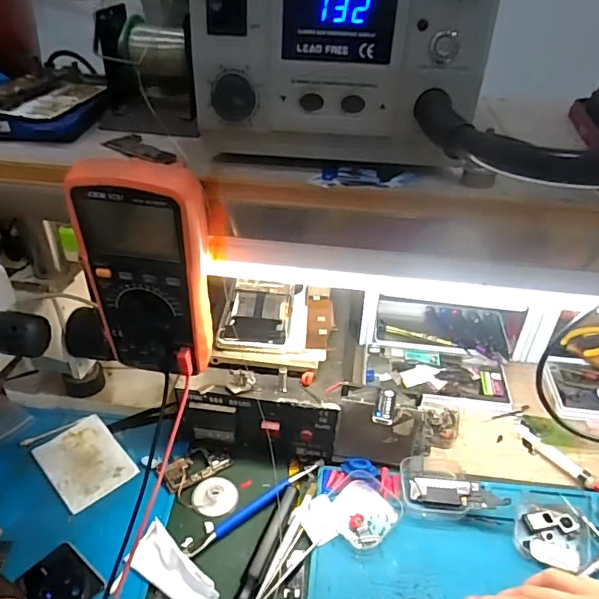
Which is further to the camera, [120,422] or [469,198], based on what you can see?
[120,422]

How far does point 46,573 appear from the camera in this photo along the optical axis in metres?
0.405

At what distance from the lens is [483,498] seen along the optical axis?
454 mm

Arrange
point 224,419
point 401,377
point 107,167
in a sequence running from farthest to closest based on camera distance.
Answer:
point 401,377, point 224,419, point 107,167

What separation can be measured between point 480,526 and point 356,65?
40.5 centimetres

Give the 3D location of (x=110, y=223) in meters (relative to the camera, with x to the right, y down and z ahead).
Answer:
(-0.131, -0.051, 0.348)

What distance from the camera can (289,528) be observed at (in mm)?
447

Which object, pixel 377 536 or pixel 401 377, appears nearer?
pixel 377 536

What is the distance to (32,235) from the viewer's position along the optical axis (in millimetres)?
467

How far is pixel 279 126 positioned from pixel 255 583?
0.360 m

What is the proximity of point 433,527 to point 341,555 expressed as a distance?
94 mm

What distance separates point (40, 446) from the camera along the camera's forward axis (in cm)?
51.7

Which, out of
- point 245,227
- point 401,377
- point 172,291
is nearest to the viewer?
point 172,291

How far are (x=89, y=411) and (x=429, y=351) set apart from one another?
432mm

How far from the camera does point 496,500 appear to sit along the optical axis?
44.9 cm

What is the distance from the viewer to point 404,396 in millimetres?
494

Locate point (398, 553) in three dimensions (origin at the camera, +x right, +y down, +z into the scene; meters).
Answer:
(0.089, 0.229, 0.432)

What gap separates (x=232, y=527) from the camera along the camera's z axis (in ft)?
1.468

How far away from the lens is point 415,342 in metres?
0.685

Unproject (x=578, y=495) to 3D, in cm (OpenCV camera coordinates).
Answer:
(27.2, 19.3, 48.0)

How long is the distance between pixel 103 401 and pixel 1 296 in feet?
0.773

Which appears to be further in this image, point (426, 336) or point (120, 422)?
point (426, 336)

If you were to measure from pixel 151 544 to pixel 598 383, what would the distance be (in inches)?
21.82
